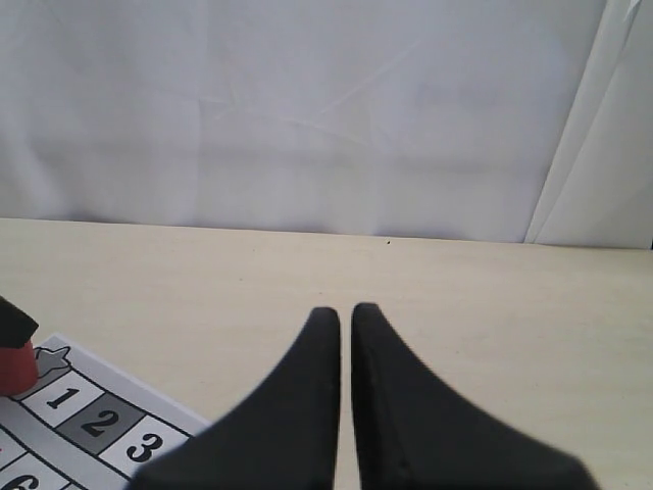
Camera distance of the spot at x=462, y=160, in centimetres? 67.7
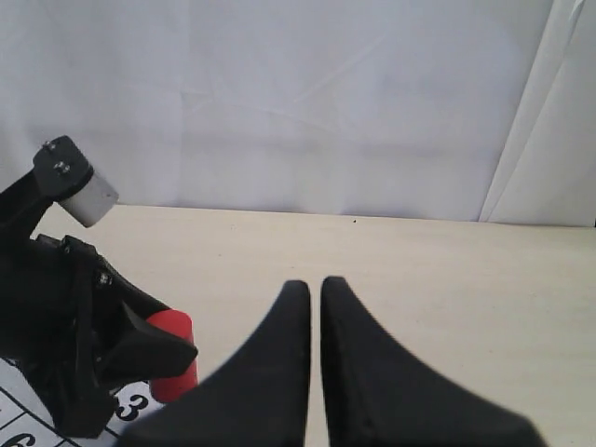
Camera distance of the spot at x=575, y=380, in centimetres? 42.7
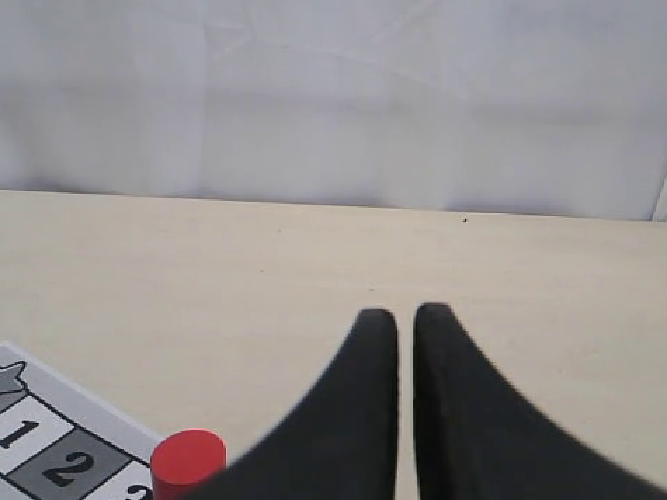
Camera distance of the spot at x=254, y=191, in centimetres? 70.2
